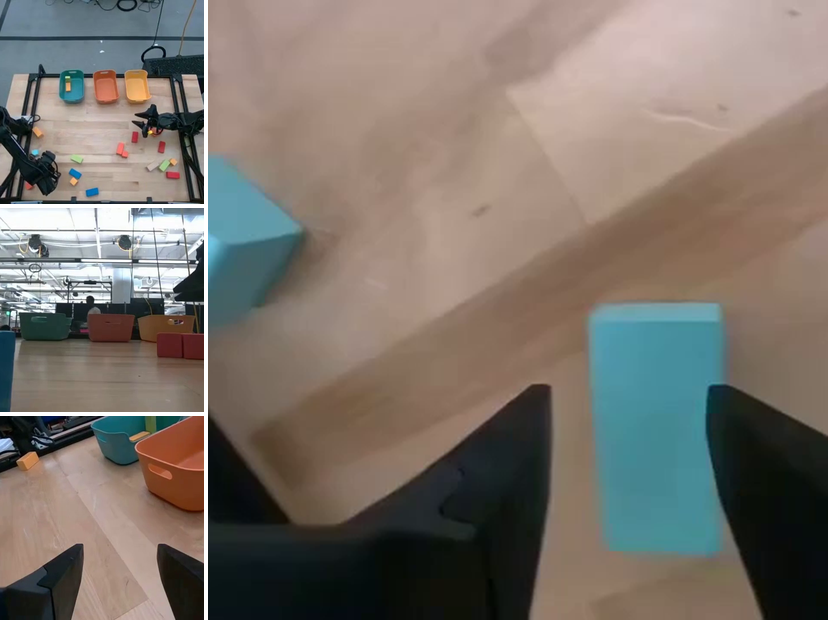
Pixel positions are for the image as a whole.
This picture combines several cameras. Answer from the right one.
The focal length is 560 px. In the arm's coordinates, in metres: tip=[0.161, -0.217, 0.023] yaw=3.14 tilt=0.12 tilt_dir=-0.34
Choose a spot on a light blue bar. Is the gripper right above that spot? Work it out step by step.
Light blue bar: at (654, 423)
Going straight down, the gripper lands at: (626, 378)
Offset right in the image ≈ 0.007 m
Offset up in the image ≈ -0.010 m
Image right, in the arm's axes = (cos(yaw), sin(yaw)) = (cos(3.14), sin(3.14)) = (-1.000, 0.002)
Image up, in the arm's axes = (-sin(yaw), cos(yaw)) = (-0.002, -1.000)
Move = offset right × image right + offset up × image up = 0.007 × (-1.000, 0.002) + (-0.010) × (-0.002, -1.000) = (-0.007, 0.010) m
Target = tip + move = (0.161, -0.217) + (-0.007, 0.010) = (0.154, -0.207) m
Distance to move = √((-0.007)² + 0.010²) = 0.012 m
Lined up (within 0.02 m)? 0.012 < 0.02, so yes
